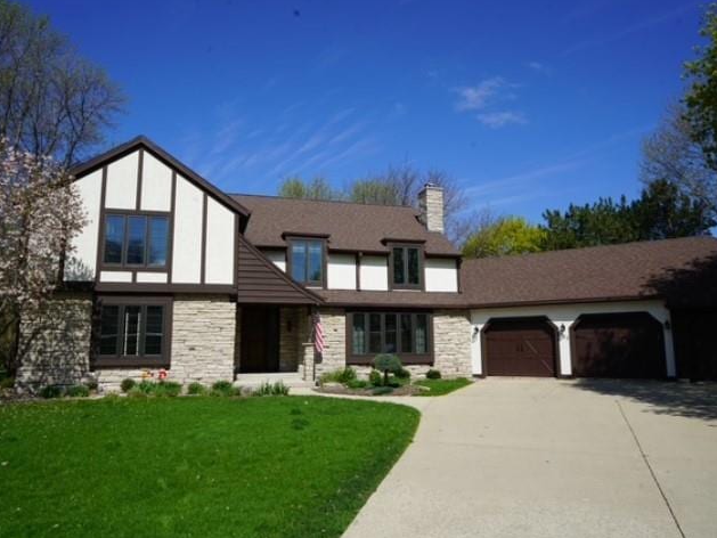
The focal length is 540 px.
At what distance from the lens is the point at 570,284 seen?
2052 cm

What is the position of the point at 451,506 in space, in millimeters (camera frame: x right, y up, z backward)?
(946, -2403, -5421)

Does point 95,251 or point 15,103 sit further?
point 15,103

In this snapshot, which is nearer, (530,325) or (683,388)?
(683,388)

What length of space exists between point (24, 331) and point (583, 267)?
19.6 m

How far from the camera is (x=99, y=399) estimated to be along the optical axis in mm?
13348

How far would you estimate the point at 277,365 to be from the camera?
19241 millimetres

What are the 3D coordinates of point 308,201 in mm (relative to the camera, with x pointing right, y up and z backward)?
(-2210, 2994, -23634)

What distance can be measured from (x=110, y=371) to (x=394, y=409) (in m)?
8.75

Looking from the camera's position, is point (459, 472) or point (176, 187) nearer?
point (459, 472)

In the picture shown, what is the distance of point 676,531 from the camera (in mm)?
4677

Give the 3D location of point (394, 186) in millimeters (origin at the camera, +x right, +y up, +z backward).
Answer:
(2699, 6105, -39571)

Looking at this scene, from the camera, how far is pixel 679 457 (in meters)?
7.26

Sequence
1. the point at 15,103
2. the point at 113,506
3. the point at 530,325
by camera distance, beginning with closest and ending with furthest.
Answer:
the point at 113,506 → the point at 530,325 → the point at 15,103

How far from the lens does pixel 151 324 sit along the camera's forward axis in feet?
51.5

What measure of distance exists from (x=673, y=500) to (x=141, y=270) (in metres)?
14.3

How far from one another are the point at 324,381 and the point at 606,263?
12240 millimetres

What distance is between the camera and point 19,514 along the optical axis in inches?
203

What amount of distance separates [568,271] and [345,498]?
18353mm

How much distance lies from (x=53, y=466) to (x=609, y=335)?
58.3 ft

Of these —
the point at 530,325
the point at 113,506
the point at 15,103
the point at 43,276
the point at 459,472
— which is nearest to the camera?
the point at 113,506

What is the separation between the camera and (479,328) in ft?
69.8

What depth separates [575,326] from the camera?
19.7m
